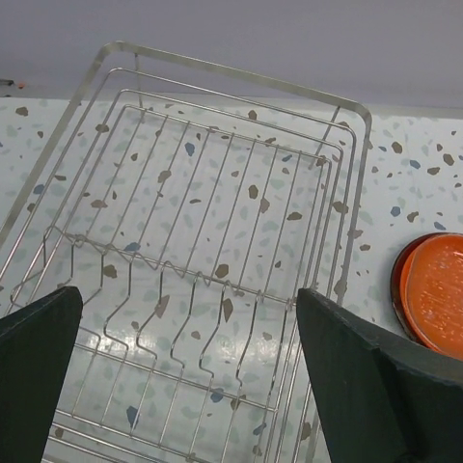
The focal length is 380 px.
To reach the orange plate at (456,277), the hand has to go right.
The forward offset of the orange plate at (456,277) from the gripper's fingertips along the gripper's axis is 0.166 m.
